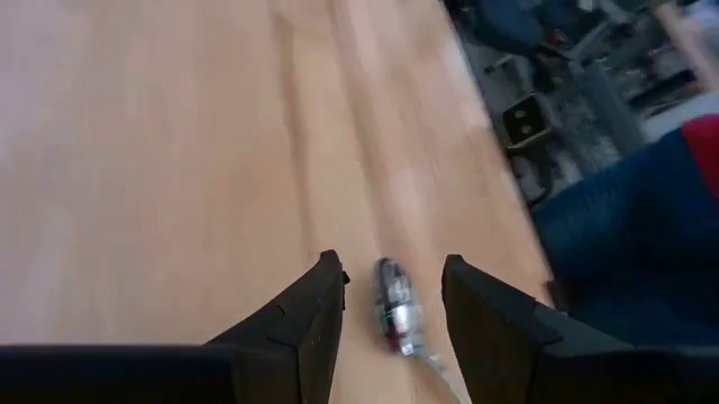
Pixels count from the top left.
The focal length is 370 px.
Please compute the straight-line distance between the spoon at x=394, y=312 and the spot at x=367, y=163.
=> 0.097 m
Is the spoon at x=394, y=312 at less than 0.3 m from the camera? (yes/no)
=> Yes
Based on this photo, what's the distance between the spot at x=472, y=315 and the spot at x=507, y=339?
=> 0.014 m
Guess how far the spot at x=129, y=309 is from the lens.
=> 0.127 m
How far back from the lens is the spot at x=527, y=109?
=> 0.356 m
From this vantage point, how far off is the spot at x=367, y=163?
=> 0.236 m
